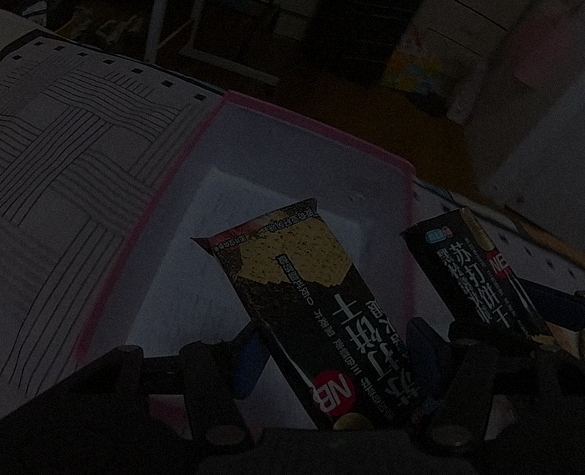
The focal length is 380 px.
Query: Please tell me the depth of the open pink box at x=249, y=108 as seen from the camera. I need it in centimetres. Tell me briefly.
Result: Maybe 36.4 cm.
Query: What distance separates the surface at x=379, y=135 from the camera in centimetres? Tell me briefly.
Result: About 138.5 cm.
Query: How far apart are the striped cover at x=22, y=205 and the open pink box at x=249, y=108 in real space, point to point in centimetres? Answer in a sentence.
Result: It comes to 25.3 cm.
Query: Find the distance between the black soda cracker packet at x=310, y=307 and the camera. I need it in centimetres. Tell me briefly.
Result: Close to 13.6 cm.
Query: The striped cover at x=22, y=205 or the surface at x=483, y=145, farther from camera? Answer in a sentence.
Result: My answer is the surface at x=483, y=145.
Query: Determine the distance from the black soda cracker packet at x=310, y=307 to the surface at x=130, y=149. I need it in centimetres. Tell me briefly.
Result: approx 35.4 cm
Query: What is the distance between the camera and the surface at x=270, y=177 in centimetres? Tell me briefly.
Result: Roughly 42.5 cm from the viewpoint.
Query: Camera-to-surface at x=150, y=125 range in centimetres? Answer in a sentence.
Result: That's 43.7 cm.
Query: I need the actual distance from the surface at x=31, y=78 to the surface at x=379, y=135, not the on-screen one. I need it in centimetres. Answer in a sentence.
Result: I'd say 120.2 cm.
